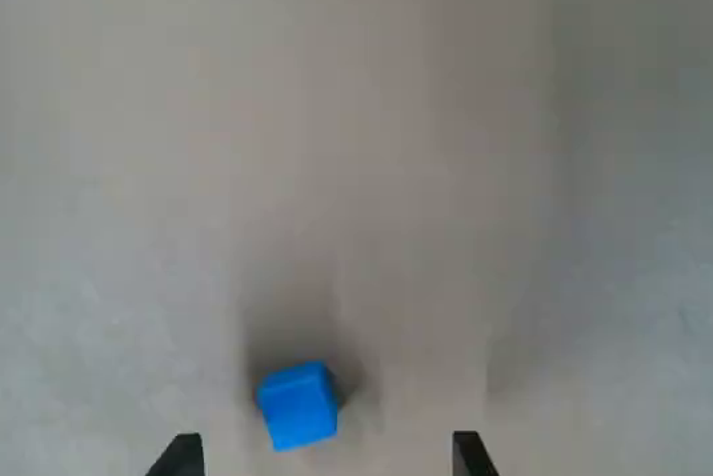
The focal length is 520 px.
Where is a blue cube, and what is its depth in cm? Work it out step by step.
Location: (297, 403)
Opposite edges: (287, 370), (311, 442)
Apparent span = √((311 − 287)² + (442 − 370)²) = 76 px
Actual span ≈ 2.4 cm
Distance = focal length × actual span ÷ apparent span = 520 × 2.4 ÷ 76 = 16.4 cm
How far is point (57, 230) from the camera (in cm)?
16.5
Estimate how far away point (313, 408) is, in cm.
16.1
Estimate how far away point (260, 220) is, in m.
0.17
